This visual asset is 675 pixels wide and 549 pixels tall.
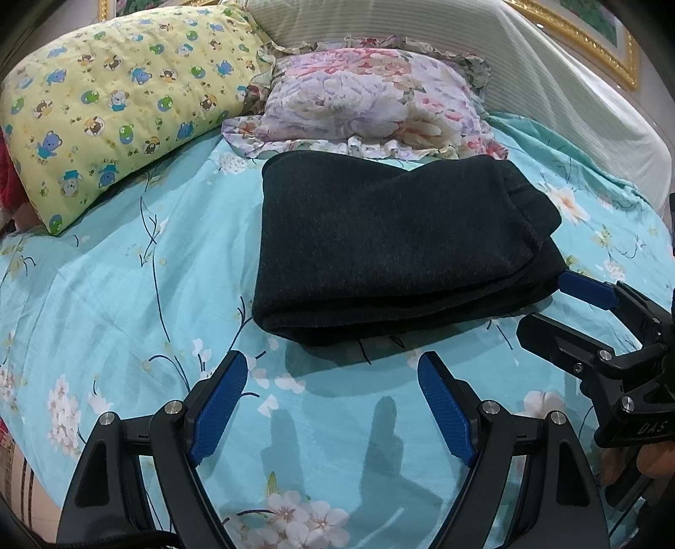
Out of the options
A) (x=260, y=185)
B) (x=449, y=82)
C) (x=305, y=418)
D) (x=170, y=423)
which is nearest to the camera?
(x=170, y=423)

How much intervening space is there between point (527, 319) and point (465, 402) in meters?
0.059

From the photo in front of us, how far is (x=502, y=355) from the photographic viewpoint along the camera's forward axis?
0.509ft

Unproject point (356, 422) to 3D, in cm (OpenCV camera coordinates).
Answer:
(1.4, 7.8, 13.0)

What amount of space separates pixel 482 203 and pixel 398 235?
3.26 inches

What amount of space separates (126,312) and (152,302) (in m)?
0.038

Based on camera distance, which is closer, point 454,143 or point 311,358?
point 311,358

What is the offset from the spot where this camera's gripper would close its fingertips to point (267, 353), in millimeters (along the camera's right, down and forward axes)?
(-41, 10, 28)

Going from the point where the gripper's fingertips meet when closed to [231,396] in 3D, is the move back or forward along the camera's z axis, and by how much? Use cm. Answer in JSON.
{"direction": "back", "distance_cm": 3.7}

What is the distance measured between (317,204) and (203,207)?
0.544 feet

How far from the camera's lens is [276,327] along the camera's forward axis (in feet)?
0.415

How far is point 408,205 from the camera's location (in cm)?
15.6

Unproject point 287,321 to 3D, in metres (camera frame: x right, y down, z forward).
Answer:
(-0.021, 0.018, 0.124)

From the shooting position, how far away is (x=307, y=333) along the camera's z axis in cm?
15.1

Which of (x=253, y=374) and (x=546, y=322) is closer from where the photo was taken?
(x=546, y=322)

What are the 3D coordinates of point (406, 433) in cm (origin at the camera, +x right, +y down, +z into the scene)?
(4.2, 8.4, 12.5)

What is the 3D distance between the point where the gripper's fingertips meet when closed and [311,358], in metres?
0.032

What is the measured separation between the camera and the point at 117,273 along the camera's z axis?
187 mm

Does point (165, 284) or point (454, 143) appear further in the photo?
point (454, 143)

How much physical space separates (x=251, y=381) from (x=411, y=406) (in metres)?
0.097

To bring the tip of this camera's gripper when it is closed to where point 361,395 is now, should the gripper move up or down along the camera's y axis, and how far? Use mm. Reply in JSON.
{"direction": "down", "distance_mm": 30}

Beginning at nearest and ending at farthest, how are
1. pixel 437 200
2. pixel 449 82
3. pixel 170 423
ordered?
pixel 170 423 → pixel 437 200 → pixel 449 82

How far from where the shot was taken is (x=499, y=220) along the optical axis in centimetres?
16.0

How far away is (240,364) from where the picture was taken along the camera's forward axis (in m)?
0.109

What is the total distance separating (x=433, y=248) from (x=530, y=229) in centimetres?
9.3

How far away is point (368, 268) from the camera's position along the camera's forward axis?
12.5 cm

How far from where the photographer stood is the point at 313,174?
0.569 feet
